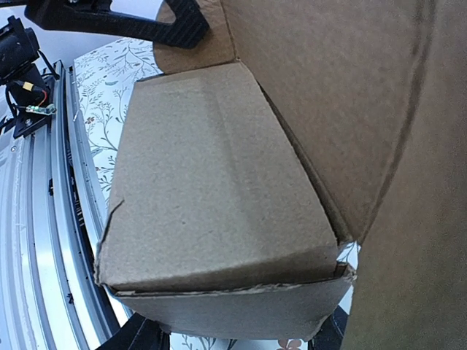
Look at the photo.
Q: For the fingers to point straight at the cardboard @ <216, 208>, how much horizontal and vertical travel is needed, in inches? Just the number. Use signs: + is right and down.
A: [-0.2, -2.1]
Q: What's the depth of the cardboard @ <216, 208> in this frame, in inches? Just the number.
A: 2.4
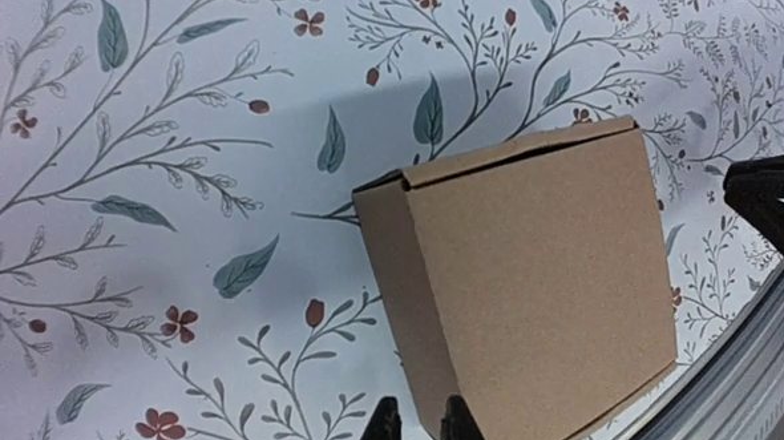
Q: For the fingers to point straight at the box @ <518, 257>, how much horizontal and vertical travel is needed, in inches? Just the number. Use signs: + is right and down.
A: [1.2, -0.3]
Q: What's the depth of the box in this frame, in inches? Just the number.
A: 5.4
